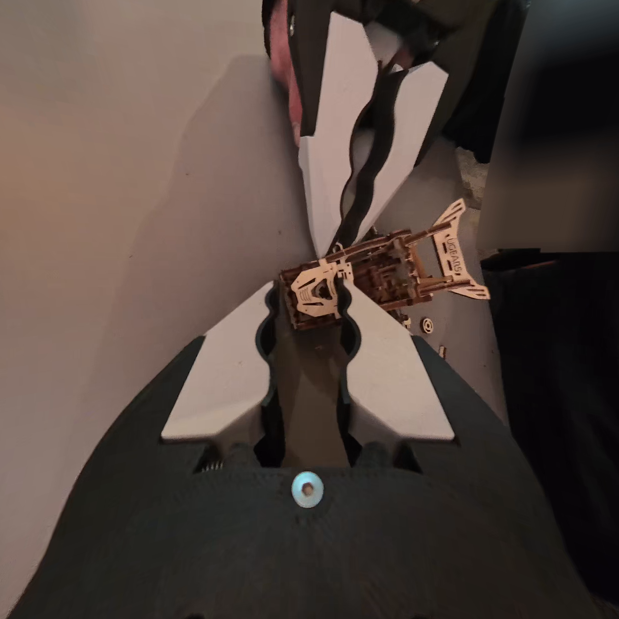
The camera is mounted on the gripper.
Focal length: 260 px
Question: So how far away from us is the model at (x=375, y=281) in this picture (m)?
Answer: I'd estimate 0.154 m.

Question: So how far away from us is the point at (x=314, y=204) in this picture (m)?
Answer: I'd estimate 0.138 m.

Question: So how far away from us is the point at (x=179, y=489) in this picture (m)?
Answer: I'd estimate 0.049 m.

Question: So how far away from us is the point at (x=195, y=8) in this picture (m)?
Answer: I'd estimate 0.165 m.

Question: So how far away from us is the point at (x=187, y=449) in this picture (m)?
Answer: I'd estimate 0.060 m.

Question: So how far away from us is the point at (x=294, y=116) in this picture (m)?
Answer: I'd estimate 0.137 m.

